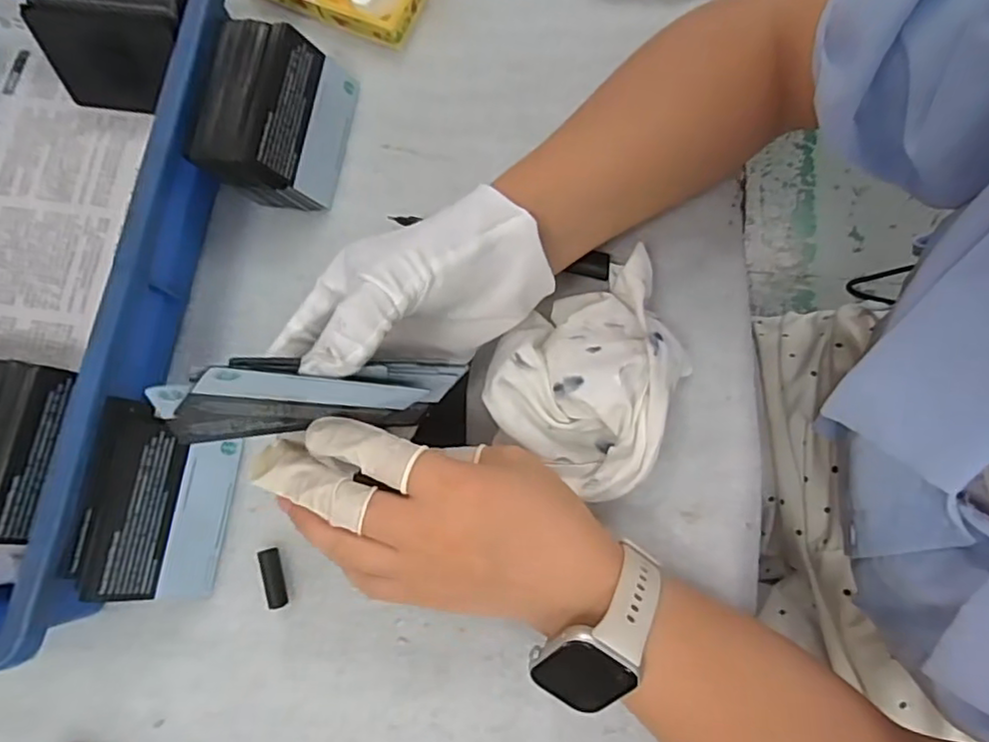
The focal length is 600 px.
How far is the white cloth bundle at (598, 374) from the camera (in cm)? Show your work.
Endpoints: (494, 441), (668, 331)
Real size ≈ 10.7 cm
Apparent size = √((668 - 494)² + (441 - 331)²) = 206 px
Depth = focal length · real size / apparent size = 600 · 10.7 / 206 = 31.2 cm
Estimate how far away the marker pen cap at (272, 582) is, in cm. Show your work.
Endpoints: (266, 548), (280, 609)
Real size ≈ 3.3 cm
Apparent size = √((280 - 266)² + (609 - 548)²) = 63 px
Depth = focal length · real size / apparent size = 600 · 3.3 / 63 = 31.4 cm
